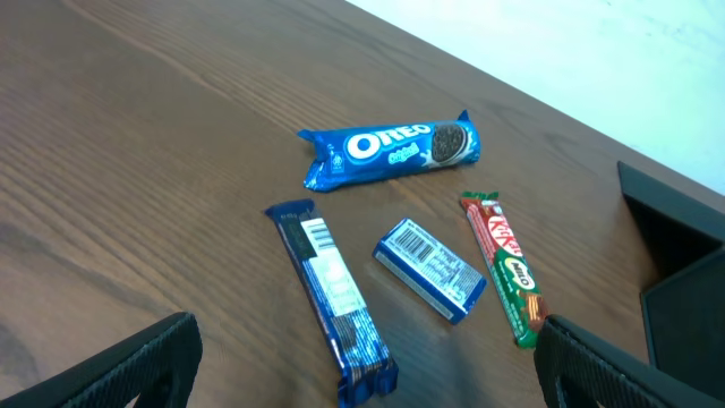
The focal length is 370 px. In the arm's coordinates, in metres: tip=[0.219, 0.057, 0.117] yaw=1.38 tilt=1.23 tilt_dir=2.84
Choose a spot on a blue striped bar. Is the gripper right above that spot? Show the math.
Blue striped bar: pixel (332, 298)
Spot straight below the gripper: below the image
Offset right in the image ~ 0.013 m
Offset up in the image ~ 0.071 m
Image right, in the arm's axes = (cos(yaw), sin(yaw)) = (cos(1.38), sin(1.38)) = (0.190, 0.982)
Image up, in the arm's axes = (-sin(yaw), cos(yaw)) = (-0.982, 0.190)
Move = offset right * image right + offset up * image up = 0.013 * (0.190, 0.982) + 0.071 * (-0.982, 0.190) = (-0.067, 0.026) m
Target = tip + move = (0.219, 0.057) + (-0.067, 0.026) = (0.152, 0.083) m
Distance to move = sqrt((-0.067)**2 + 0.026**2) = 0.072 m
Lined up (within 0.02 m)? 0.072 >= 0.02, so no
